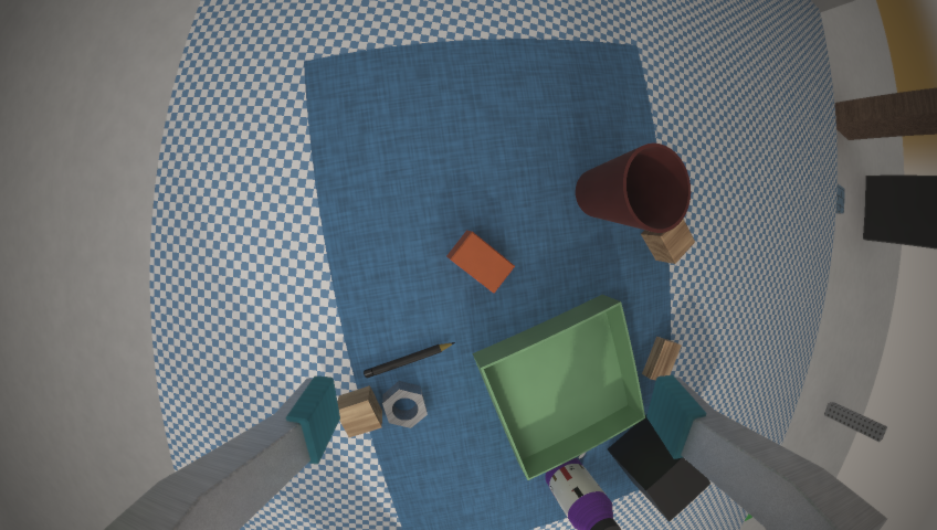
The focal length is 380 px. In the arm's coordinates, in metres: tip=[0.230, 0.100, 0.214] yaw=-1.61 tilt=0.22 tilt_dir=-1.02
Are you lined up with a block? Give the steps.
Block: pixel (481, 261)
Where the gripper would land: (431, 280)
Gap right in the image ≈ 0.040 m
Gap up in the image ≈ 0.021 m
Image right, in the arm's axes = (cos(yaw), sin(yaw)) = (cos(-1.61), sin(-1.61)) = (-0.039, -0.999)
Image up, in the arm's axes = (-sin(yaw), cos(yaw)) = (0.999, -0.039)
Move = gap right * image right + gap up * image up = 0.040 * (-0.039, -0.999) + 0.021 * (0.999, -0.039) = (0.019, -0.041) m
Goal = tip + move = (0.230, 0.100) + (0.019, -0.041) = (0.249, 0.059) m
Length of the move = sqrt(0.019^2 + (-0.041)^2) = 0.045 m
Lined up (within 0.02 m)? 0.045 >= 0.02, so no
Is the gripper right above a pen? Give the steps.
Pen: pixel (406, 360)
Where the gripper would land: (431, 280)
Gap right in the image ≈ -0.025 m
Gap up in the image ≈ -0.075 m
Image right, in the arm's axes = (cos(yaw), sin(yaw)) = (cos(-1.61), sin(-1.61)) = (-0.039, -0.999)
Image up, in the arm's axes = (-sin(yaw), cos(yaw)) = (0.999, -0.039)
Move = gap right * image right + gap up * image up = -0.025 * (-0.039, -0.999) + (-0.075) * (0.999, -0.039) = (-0.074, 0.028) m
Goal = tip + move = (0.230, 0.100) + (-0.074, 0.028) = (0.156, 0.128) m
Length of the move = sqrt((-0.074)^2 + 0.028^2) = 0.079 m
Lined up (within 0.02 m)? 0.079 >= 0.02, so no
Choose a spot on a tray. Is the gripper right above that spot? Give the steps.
Tray: pixel (564, 384)
Where the gripper would land: (431, 280)
Gap right in the image ≈ 0.141 m
Gap up in the image ≈ -0.117 m
Image right, in the arm's axes = (cos(yaw), sin(yaw)) = (cos(-1.61), sin(-1.61)) = (-0.039, -0.999)
Image up, in the arm's axes = (-sin(yaw), cos(yaw)) = (0.999, -0.039)
Move = gap right * image right + gap up * image up = 0.141 * (-0.039, -0.999) + (-0.117) * (0.999, -0.039) = (-0.122, -0.136) m
Goal = tip + move = (0.230, 0.100) + (-0.122, -0.136) = (0.108, -0.036) m
Length of the move = sqrt((-0.122)^2 + (-0.136)^2) = 0.183 m
Lined up (within 0.02 m)? 0.183 >= 0.02, so no
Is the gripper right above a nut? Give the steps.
Nut: pixel (408, 414)
Where the gripper would land: (431, 280)
Gap right in the image ≈ -0.025 m
Gap up in the image ≈ -0.133 m
Image right, in the arm's axes = (cos(yaw), sin(yaw)) = (cos(-1.61), sin(-1.61)) = (-0.039, -0.999)
Image up, in the arm's axes = (-sin(yaw), cos(yaw)) = (0.999, -0.039)
Move = gap right * image right + gap up * image up = -0.025 * (-0.039, -0.999) + (-0.133) * (0.999, -0.039) = (-0.132, 0.030) m
Goal = tip + move = (0.230, 0.100) + (-0.132, 0.030) = (0.098, 0.130) m
Length of the move = sqrt((-0.132)^2 + 0.030^2) = 0.135 m
Lined up (within 0.02 m)? 0.135 >= 0.02, so no
